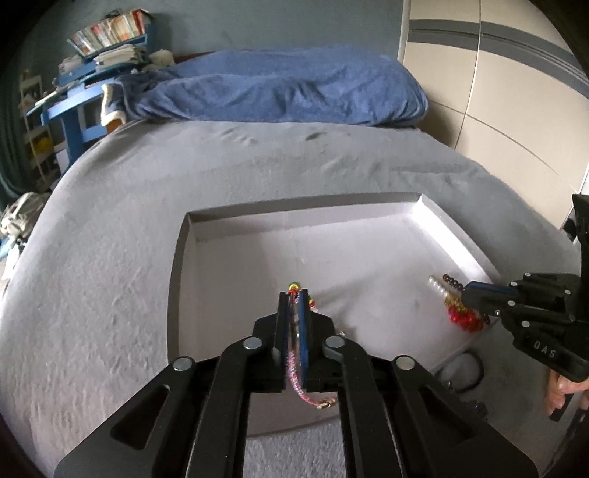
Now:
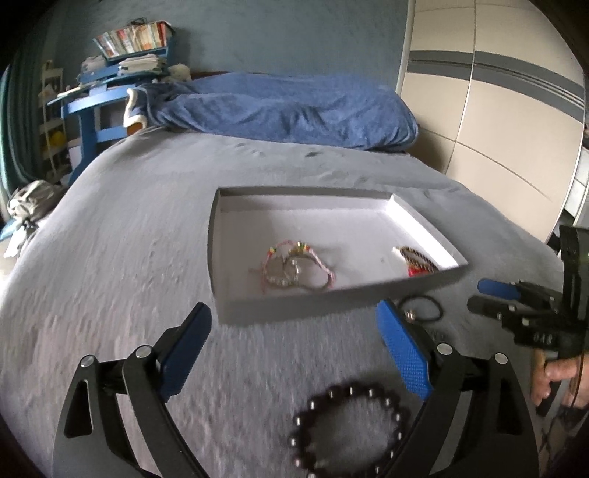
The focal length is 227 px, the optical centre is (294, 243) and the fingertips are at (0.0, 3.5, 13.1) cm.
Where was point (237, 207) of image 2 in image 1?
[218, 233]
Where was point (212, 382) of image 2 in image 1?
out of view
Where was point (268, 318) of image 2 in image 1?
[271, 432]
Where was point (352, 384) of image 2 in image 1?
out of view
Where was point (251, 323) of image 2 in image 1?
[250, 438]
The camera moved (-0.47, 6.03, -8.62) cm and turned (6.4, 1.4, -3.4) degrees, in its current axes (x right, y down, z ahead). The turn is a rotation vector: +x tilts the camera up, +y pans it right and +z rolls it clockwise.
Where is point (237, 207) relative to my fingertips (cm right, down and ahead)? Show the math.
In image 1: (218, 233)
Lens distortion: small
Corrected for the turn = (218, 233) rotated by (-6.4, -1.4, 3.4) degrees = (212, 254)
Shift in y = 254 - 207 = 47 px
Pixels from centre = 254 - 243 = 11 px
Depth = (focal length · move down - pixels from centre · move ahead) / shift = (227 · 6.03 - 11 · (-8.62)) / 47 = (1368.81 - (-94.82)) / 47 = 1463.63 / 47 = 31.1 cm
Right of the camera ≈ -8.1 cm
Down from the camera ≈ -5.0 cm
Offset = (right, down, depth) - fingertips = (-8.1, -5.0, 31.1) - (0.0, 3.5, 13.1) = (-8.1, -8.5, 18.0) cm
Between the fingers? no
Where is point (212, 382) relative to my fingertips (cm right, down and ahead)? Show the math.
In image 1: out of view, so can't triangulate
Depth by eye ≈ 12.7 cm
Right of the camera ≈ -5.6 cm
Down from the camera ≈ 9.6 cm
Offset = (right, down, depth) - fingertips = (-5.6, 9.6, 12.7) - (0.0, 3.5, 13.1) = (-5.6, 6.1, -0.4) cm
Between the fingers? no
